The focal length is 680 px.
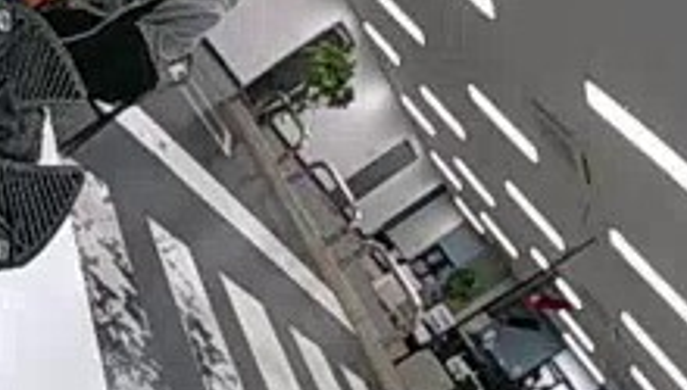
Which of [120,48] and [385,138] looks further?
[385,138]

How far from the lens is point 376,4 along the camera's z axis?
819.5 centimetres

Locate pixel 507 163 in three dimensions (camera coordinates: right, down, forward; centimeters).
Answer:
(187.0, -37.7, 797.2)

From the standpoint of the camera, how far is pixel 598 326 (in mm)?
8888

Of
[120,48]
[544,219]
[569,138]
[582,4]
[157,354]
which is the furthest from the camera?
[544,219]

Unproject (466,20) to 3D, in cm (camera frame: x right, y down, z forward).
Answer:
(113.7, -163.6, 628.2)

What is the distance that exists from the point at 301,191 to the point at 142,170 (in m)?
4.384

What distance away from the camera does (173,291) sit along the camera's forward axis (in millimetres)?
3183

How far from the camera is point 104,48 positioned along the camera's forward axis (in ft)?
7.546

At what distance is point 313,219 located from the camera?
7.973m

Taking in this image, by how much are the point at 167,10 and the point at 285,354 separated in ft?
8.506

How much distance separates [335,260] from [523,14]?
3710 mm

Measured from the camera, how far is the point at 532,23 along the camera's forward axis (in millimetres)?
5109

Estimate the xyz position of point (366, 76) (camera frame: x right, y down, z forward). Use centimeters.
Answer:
(28.8, -155.6, 878.6)

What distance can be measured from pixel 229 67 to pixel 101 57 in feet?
19.423

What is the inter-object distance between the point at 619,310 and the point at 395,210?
2885mm

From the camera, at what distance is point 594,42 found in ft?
14.452

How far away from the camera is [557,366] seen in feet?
30.524

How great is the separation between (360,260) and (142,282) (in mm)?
5476

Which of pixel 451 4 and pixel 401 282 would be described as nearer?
pixel 451 4

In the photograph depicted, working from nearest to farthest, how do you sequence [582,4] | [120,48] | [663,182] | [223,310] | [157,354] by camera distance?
[120,48] → [157,354] → [223,310] → [582,4] → [663,182]

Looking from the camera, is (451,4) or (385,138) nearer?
(451,4)

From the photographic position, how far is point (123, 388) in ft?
7.368
